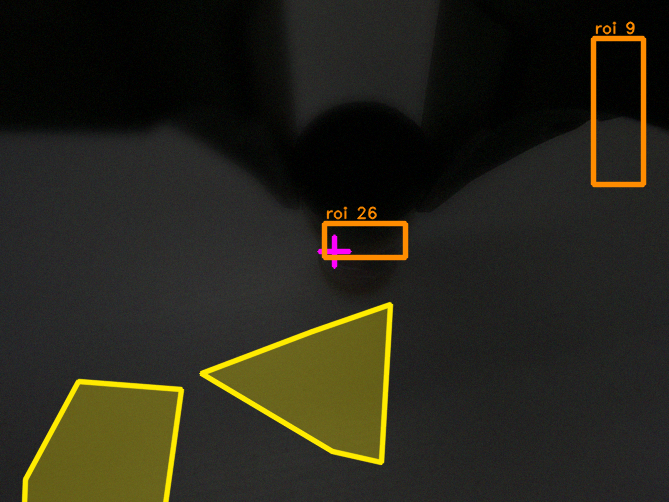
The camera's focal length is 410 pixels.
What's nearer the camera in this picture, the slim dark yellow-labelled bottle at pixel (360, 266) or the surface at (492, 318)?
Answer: The slim dark yellow-labelled bottle at pixel (360, 266).
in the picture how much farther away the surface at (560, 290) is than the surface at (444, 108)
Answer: 10.5 cm.
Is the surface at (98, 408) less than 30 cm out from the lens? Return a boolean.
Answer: True
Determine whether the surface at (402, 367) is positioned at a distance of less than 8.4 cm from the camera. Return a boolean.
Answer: False
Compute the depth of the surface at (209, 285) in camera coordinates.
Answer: 22.1 cm.
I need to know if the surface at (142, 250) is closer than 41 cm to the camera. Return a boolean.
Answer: True
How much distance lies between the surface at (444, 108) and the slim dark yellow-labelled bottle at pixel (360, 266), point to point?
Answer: 7.6 cm.
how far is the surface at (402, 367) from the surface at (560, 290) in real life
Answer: 9.1 cm.
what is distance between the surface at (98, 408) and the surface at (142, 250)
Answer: 8.4 cm.
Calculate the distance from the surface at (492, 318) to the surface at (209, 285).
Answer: 14.9 cm.
